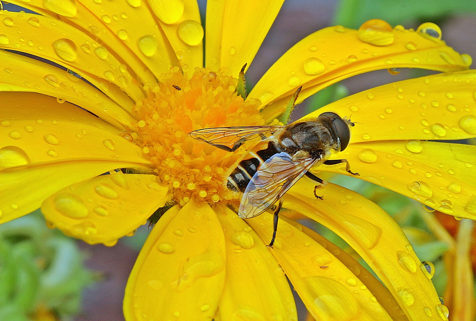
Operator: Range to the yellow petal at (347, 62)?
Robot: 7.5 centimetres
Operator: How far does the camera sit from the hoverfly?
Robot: 6.5 centimetres
